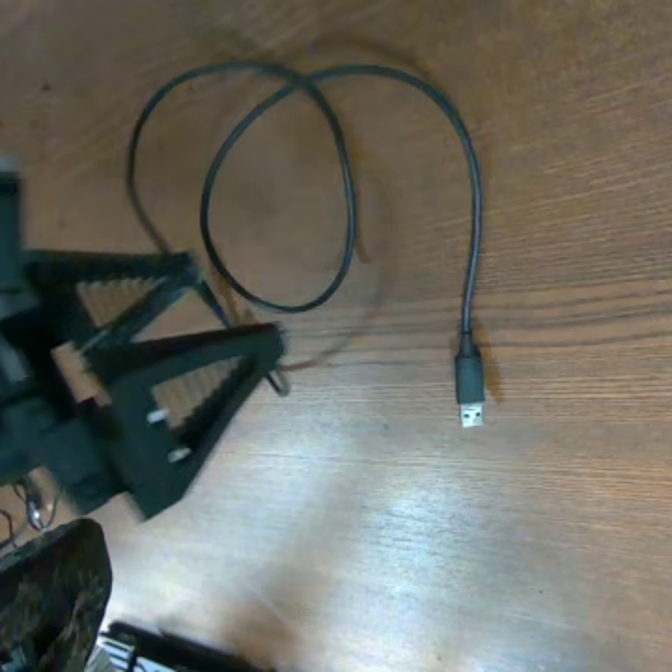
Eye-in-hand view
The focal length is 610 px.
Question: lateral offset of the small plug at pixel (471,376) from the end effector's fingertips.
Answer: Right 3.3cm.

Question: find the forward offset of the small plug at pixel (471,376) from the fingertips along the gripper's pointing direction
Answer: 20.4cm.

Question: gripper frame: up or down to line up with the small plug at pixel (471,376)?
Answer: Down.

